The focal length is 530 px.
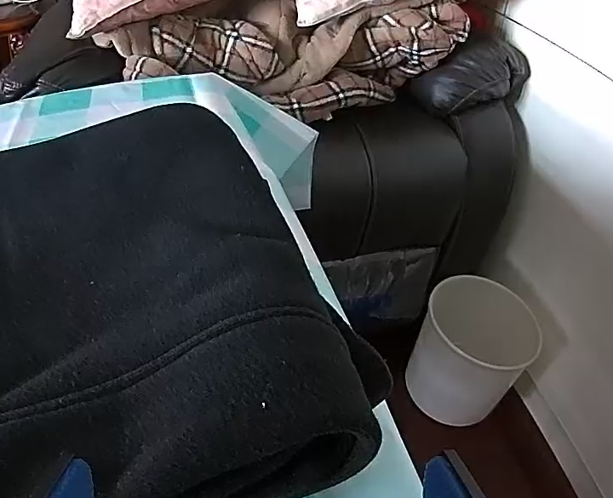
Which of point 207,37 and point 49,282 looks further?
point 207,37

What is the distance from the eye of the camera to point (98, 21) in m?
0.590

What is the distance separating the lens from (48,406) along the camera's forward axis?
0.151 m

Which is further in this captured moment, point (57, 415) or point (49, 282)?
point (49, 282)

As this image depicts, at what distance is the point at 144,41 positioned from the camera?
635 mm

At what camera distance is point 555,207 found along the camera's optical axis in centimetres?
82.3

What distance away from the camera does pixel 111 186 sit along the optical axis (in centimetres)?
23.7

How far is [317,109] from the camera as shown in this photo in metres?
0.738

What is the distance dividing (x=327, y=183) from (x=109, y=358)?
1.908 feet

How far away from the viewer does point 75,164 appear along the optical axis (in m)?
0.246

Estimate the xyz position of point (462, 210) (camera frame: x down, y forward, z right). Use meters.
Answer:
(-0.068, 0.845, 0.257)

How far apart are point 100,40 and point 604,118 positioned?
0.729m

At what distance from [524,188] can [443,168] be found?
199 mm

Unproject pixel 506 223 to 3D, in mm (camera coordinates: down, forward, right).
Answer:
(-56, 939, 372)

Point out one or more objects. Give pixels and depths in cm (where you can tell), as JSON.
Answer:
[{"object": "dark armchair", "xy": [428, 171], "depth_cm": 78.5}, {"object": "white bin", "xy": [471, 358]}]

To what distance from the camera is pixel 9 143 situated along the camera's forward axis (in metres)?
0.409

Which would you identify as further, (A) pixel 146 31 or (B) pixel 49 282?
(A) pixel 146 31

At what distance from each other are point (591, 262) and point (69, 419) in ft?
2.660
